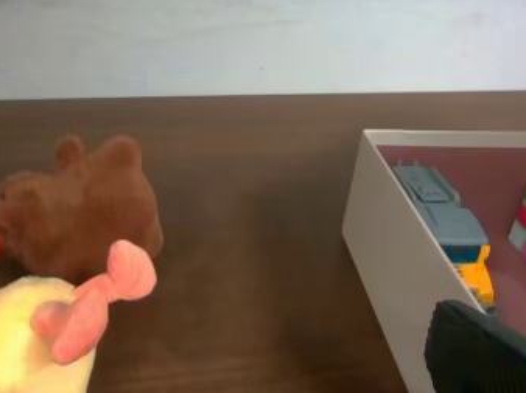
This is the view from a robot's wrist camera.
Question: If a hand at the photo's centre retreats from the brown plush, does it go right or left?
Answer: Right

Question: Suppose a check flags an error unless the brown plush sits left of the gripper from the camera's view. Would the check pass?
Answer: Yes

